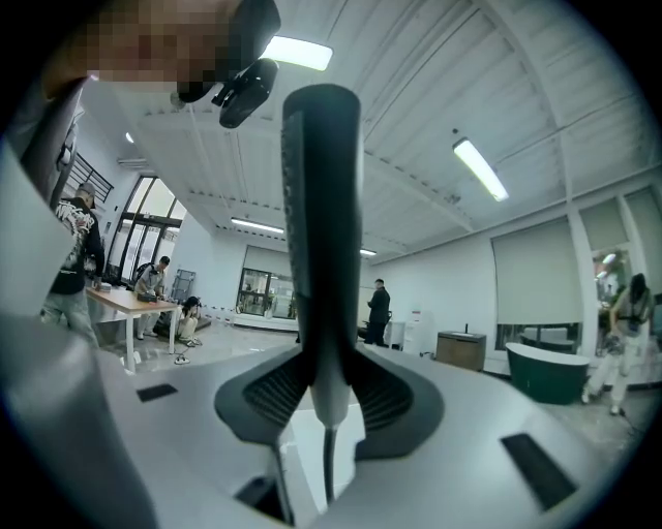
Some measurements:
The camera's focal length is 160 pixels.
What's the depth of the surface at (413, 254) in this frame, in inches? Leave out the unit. 151.8
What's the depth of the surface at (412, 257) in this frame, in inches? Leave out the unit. 152.4
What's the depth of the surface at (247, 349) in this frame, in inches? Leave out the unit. 96.8
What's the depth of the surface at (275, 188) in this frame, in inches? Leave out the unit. 91.0
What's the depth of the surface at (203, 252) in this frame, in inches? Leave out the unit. 147.3
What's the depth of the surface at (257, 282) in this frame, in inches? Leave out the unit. 171.8
